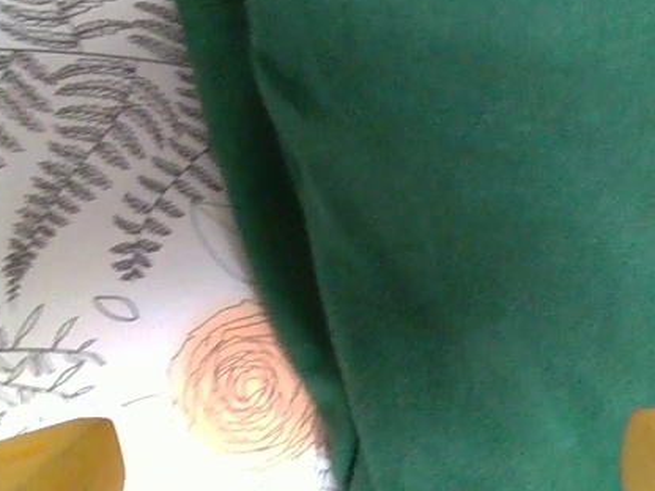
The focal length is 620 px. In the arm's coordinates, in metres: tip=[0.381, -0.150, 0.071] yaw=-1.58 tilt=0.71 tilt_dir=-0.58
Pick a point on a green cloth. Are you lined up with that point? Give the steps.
Green cloth: at (534, 125)
Going straight down, the gripper lands at: (271, 392)
Offset right in the picture ≈ 0.063 m
Offset up in the picture ≈ 0.066 m
Picture right, in the arm's axes = (cos(yaw), sin(yaw)) = (cos(-1.58), sin(-1.58)) = (-0.009, -1.000)
Picture up, in the arm's axes = (-sin(yaw), cos(yaw)) = (1.000, -0.009)
Move = offset right × picture right + offset up × picture up = 0.063 × (-0.009, -1.000) + 0.066 × (1.000, -0.009) = (0.065, -0.064) m
Goal = tip + move = (0.381, -0.150) + (0.065, -0.064) = (0.446, -0.214) m
Length of the move = √(0.065² + (-0.064)²) = 0.091 m
Lined up (within 0.02 m)? 0.091 ≥ 0.02, so no
